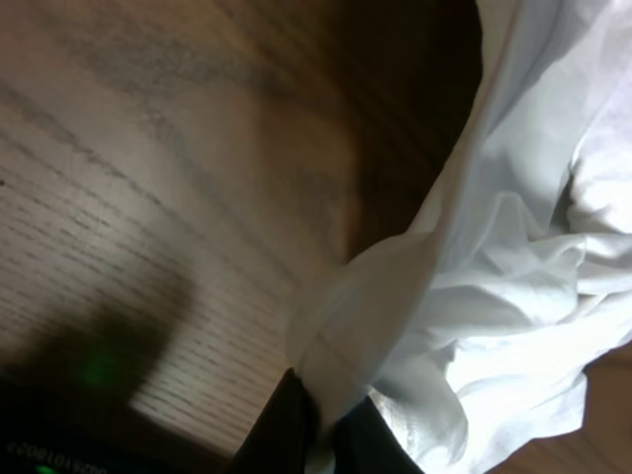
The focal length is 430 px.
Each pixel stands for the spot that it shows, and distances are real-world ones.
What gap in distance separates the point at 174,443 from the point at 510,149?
0.769 ft

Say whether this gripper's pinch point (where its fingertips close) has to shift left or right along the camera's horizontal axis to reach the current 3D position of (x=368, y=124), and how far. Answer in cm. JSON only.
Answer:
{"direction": "right", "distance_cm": 2.4}

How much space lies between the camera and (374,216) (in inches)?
8.40

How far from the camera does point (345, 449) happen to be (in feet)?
0.208

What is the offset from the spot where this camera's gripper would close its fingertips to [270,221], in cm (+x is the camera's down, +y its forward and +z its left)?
(-4.1, 10.8, 2.2)

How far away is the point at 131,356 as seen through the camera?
0.212 m

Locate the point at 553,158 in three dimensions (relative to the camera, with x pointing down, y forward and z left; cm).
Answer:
(-4.0, 21.5, -12.0)

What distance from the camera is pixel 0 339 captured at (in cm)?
19.7

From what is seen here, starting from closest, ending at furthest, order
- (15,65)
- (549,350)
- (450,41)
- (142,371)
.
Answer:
1. (15,65)
2. (450,41)
3. (142,371)
4. (549,350)

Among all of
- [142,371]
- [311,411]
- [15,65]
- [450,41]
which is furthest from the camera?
[142,371]

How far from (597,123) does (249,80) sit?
17.4 centimetres

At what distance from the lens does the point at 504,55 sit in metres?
0.193

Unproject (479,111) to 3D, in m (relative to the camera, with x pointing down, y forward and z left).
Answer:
(-0.060, 0.202, -0.078)

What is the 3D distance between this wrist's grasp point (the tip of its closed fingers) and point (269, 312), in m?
0.126

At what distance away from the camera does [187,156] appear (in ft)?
0.612

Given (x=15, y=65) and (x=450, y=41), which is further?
(x=450, y=41)

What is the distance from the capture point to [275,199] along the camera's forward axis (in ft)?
0.657

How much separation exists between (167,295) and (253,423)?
0.091 metres

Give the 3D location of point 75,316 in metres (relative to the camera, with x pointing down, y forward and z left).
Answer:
(0.037, 0.200, 0.113)

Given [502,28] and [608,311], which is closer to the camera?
[502,28]

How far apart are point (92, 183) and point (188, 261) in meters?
0.053

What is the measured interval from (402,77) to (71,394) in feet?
0.727

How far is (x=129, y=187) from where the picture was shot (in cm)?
18.6

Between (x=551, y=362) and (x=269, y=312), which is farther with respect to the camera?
(x=551, y=362)

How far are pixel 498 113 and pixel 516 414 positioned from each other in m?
0.176

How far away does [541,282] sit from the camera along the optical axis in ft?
0.736

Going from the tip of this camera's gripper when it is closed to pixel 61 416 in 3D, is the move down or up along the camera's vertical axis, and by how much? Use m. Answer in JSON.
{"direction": "down", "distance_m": 0.057}
